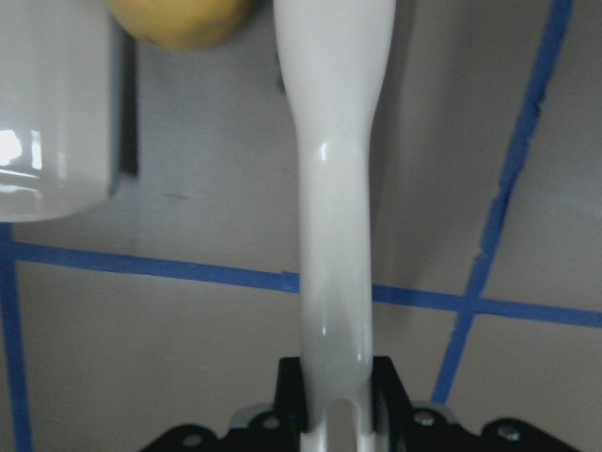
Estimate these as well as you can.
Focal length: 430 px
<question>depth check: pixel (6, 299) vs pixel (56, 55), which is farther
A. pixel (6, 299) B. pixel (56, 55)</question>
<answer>A</answer>
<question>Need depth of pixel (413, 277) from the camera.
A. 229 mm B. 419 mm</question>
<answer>A</answer>
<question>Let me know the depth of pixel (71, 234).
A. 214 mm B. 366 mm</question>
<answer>A</answer>
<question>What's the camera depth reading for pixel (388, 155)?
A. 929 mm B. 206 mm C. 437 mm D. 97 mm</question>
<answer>B</answer>
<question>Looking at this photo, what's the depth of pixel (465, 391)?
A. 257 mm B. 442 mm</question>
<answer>A</answer>
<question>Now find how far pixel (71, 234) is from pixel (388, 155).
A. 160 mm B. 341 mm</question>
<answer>A</answer>
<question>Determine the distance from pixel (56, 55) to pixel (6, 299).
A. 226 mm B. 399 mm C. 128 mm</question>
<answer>C</answer>
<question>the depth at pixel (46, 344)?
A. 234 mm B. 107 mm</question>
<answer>A</answer>
